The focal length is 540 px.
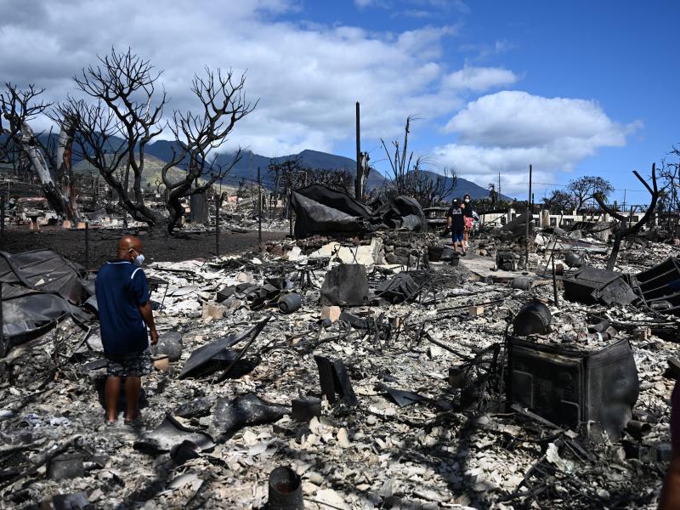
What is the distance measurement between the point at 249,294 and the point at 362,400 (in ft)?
15.5

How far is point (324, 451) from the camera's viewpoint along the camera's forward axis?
383cm

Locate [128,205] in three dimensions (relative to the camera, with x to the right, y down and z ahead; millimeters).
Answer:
(-7085, -1686, 19051)

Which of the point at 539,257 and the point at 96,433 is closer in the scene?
the point at 96,433

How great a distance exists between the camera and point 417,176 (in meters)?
29.4

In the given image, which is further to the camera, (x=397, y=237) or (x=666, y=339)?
(x=397, y=237)

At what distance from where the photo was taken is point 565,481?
318cm

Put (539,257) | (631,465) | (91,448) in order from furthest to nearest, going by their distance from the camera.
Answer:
(539,257) > (91,448) > (631,465)

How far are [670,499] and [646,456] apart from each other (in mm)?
2440

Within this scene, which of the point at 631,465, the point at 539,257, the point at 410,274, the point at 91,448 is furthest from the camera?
the point at 539,257

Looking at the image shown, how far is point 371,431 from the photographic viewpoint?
4.11 metres

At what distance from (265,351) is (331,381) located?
175cm

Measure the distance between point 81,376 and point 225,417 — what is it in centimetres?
190

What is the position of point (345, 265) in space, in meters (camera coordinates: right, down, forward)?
(0.11, 0.17, 8.74)

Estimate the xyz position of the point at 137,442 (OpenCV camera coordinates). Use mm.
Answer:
(-1421, 1330, 3977)

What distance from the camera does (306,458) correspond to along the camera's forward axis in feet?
12.3

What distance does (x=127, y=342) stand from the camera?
14.2ft

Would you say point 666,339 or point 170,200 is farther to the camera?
point 170,200

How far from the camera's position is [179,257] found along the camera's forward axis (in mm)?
13663

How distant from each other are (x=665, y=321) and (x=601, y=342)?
1257 mm

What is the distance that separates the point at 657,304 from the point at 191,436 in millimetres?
7084

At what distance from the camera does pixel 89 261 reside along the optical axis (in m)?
12.1

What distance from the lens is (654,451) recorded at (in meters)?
3.29
